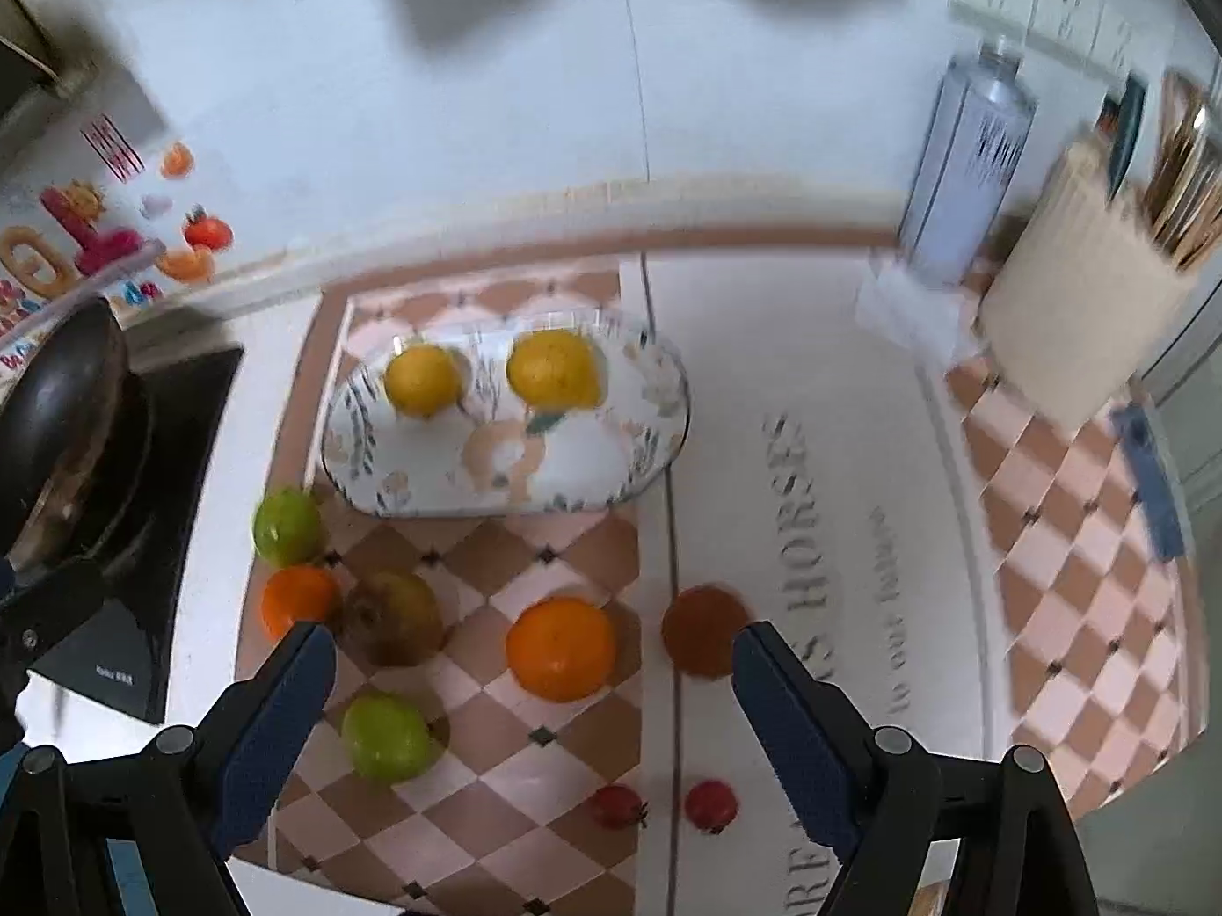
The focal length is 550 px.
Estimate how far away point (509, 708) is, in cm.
33.0
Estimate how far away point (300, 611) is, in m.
0.340
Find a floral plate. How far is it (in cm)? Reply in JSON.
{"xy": [488, 457], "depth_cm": 40.0}
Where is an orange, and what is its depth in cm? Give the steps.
Position in the image: (561, 648)
Edges: (506, 649), (615, 649)
Size in pixels = 615 - 506 = 109 px
True size: about 6.3 cm
Distance = focal length * true size / size in pixels = 550 * 6.3 / 109 = 31.8 cm
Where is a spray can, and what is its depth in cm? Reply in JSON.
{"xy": [952, 187], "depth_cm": 29.5}
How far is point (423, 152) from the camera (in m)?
0.408
